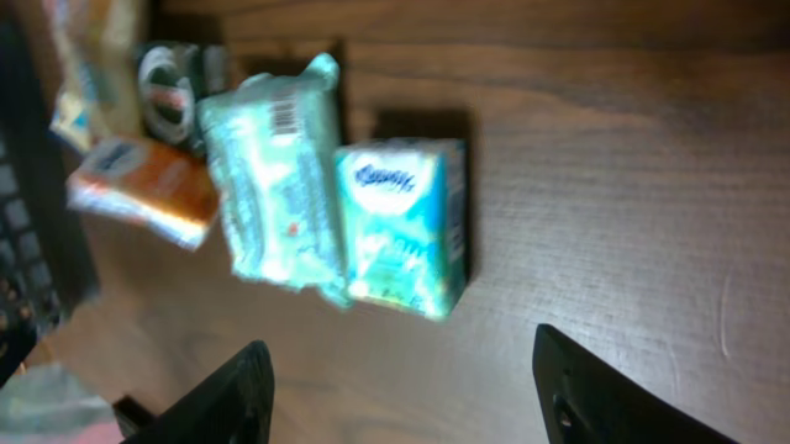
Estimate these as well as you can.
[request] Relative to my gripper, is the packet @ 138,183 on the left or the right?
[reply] left
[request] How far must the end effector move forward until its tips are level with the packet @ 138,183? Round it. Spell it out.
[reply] fourteen centimetres
